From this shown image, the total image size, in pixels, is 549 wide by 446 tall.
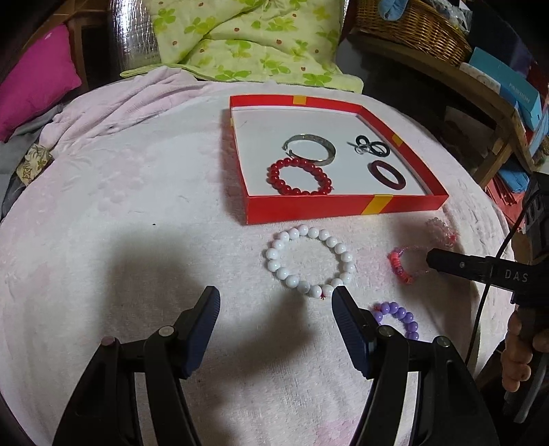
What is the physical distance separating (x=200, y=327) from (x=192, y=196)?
15.3 centimetres

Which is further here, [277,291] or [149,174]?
[149,174]

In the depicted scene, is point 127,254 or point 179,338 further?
point 127,254

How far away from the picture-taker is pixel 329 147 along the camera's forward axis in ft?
0.840

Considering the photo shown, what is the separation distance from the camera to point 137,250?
0.157m

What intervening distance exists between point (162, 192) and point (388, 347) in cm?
23.1

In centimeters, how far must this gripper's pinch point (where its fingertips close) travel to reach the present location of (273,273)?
3.0

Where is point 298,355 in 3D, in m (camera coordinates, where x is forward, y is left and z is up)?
(0.126, -0.016, -0.082)

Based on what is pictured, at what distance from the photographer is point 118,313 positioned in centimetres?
12.3

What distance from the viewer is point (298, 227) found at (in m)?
0.184

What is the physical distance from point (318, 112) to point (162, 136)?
0.276 metres

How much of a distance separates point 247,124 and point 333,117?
0.167 meters

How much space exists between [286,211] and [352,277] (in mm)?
77

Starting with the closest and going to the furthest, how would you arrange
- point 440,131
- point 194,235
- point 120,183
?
1. point 194,235
2. point 120,183
3. point 440,131

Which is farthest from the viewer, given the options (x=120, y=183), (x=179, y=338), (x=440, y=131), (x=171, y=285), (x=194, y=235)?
(x=440, y=131)

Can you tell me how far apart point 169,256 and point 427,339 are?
0.773 ft

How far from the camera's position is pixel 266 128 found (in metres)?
0.277

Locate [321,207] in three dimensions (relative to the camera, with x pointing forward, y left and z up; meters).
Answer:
(0.177, -0.041, 0.024)

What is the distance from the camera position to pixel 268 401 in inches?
4.15

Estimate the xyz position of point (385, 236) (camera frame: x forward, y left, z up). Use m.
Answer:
(0.190, -0.112, -0.001)

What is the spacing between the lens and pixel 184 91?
0.379 metres

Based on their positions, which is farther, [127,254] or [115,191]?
[115,191]

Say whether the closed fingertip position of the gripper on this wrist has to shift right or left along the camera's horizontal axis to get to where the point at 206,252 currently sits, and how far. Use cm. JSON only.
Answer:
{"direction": "left", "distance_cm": 5.5}

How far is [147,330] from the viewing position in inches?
4.76

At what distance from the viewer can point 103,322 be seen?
4.54 inches

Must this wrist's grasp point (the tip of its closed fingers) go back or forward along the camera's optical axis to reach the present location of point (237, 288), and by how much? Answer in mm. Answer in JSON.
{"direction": "forward", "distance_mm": 20}

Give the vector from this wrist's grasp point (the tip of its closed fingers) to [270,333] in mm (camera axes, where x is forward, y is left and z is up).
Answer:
(3, 2, -32)
